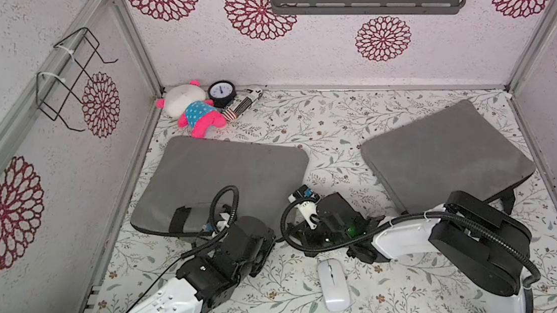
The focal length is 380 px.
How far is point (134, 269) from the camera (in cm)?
86.8
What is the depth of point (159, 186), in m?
0.972
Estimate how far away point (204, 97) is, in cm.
115.0
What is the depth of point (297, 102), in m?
1.200
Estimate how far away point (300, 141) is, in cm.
110.8
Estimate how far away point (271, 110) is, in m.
1.180
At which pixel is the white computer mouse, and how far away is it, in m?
(335, 289), 0.821 m
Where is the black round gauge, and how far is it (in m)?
(223, 92), 1.196 m
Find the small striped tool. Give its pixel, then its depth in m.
(230, 113), 1.125 m
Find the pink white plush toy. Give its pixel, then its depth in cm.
(189, 102), 110.9 cm
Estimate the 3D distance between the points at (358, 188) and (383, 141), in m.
0.160
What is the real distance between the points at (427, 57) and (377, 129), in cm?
29.2
